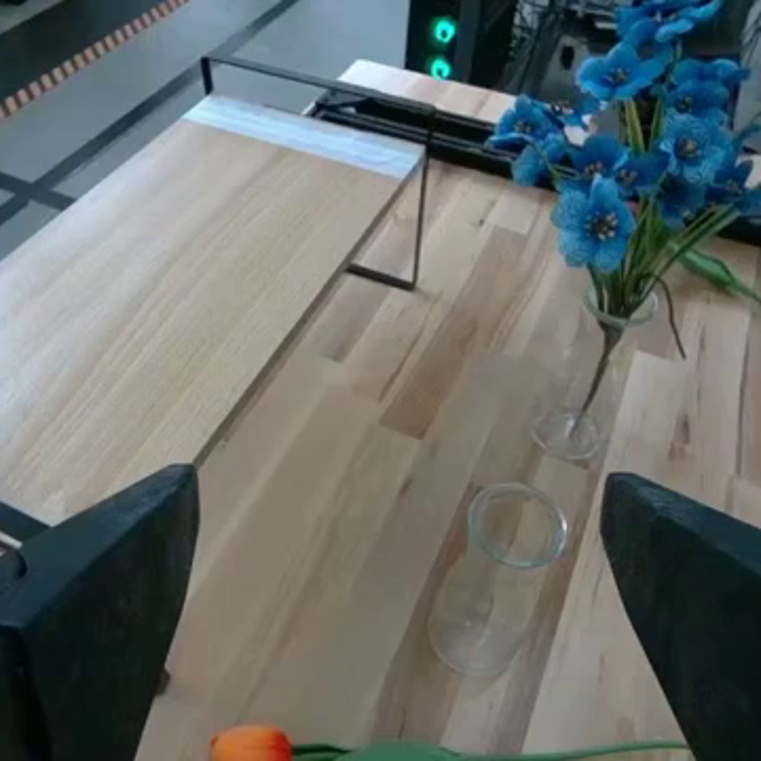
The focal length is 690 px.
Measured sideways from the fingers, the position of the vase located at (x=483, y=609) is 7.7 centimeters to the right.
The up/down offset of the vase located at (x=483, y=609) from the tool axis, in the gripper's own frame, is 23.4 centimeters down.
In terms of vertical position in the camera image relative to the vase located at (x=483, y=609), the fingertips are further up.
